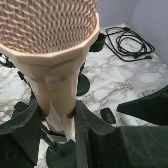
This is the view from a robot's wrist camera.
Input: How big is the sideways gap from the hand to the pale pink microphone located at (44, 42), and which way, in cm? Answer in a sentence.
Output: In the left-right direction, the pale pink microphone located at (44, 42) is displaced from the claw by 0.3 centimeters left.
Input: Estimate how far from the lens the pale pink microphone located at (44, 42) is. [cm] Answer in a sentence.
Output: Measured from the camera, the pale pink microphone located at (44, 42) is 6.0 centimeters away.
